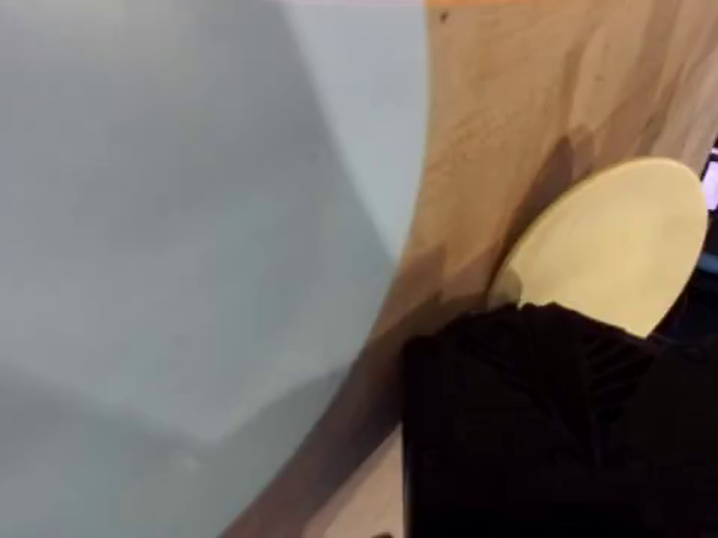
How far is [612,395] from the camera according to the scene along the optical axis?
143mm

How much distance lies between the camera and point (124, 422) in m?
0.074

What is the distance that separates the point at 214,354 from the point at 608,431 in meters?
0.101

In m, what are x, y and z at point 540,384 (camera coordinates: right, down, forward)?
(0.051, 0.032, 0.150)

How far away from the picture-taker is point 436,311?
155mm

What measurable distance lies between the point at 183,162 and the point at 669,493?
0.337ft

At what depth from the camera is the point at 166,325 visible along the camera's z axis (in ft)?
0.241

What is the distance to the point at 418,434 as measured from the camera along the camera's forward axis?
134 millimetres

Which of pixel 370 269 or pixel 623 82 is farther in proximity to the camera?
pixel 623 82

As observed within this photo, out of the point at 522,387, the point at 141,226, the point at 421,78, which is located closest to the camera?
the point at 141,226

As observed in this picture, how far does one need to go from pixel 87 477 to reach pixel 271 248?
0.039 metres

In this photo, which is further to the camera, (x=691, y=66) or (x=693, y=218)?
(x=691, y=66)

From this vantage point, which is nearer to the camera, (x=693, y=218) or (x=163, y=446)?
(x=163, y=446)

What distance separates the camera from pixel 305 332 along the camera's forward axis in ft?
0.320

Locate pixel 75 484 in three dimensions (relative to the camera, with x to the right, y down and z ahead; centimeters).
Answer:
(-3.6, 2.8, 7.1)

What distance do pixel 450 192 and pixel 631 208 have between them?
9.1cm

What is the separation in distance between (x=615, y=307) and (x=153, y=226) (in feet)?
0.632

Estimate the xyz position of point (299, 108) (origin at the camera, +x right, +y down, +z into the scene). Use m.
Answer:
(-0.008, -0.022, 0.077)

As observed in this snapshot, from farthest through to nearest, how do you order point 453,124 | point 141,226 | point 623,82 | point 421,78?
point 623,82 → point 453,124 → point 421,78 → point 141,226

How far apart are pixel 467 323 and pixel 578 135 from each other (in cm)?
10.2

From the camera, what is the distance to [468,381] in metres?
0.145

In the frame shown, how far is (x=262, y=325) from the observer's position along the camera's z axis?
0.089 metres

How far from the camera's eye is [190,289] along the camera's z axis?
0.074 m
